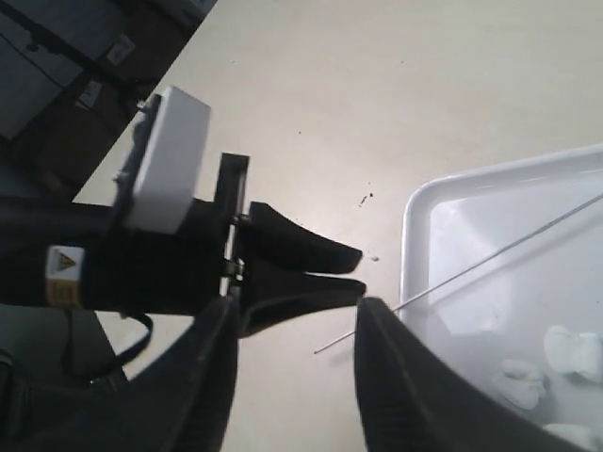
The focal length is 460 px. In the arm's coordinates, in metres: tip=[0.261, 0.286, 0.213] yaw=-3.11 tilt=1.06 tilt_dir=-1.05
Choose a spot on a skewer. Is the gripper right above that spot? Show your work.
Skewer: at (499, 252)
Where the gripper would land: (538, 413)
Gap right in the image ≈ -0.003 m
Gap up in the image ≈ 0.104 m
Image right, in the arm's axes = (cos(yaw), sin(yaw)) = (cos(-3.11), sin(-3.11)) = (-1.000, -0.032)
Image up, in the arm's axes = (-sin(yaw), cos(yaw)) = (0.032, -1.000)
Move = gap right * image right + gap up * image up = -0.003 * (-1.000, -0.032) + 0.104 * (0.032, -1.000) = (0.006, -0.104) m
New position = tip + move = (0.261, 0.286) + (0.006, -0.104) = (0.267, 0.182) m
Length of the move = sqrt(0.006^2 + (-0.104)^2) = 0.104 m
Lined up (within 0.02 m)? 0.104 >= 0.02, so no
